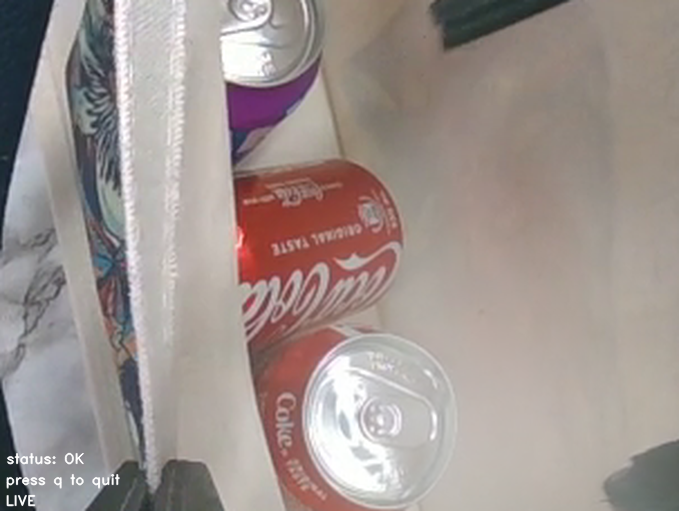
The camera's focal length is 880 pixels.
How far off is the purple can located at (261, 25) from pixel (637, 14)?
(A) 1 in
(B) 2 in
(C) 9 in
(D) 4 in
D
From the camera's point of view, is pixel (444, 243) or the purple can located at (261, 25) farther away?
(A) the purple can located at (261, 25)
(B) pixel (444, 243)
B
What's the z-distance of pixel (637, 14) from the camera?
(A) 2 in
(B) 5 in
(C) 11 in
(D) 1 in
C
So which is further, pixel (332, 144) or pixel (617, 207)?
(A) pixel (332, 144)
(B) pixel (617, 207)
A
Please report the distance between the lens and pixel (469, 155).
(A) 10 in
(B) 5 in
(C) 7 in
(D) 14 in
D
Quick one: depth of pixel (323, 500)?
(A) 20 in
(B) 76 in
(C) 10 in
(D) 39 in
C
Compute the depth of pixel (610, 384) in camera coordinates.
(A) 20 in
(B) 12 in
B
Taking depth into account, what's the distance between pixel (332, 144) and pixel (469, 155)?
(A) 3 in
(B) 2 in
A
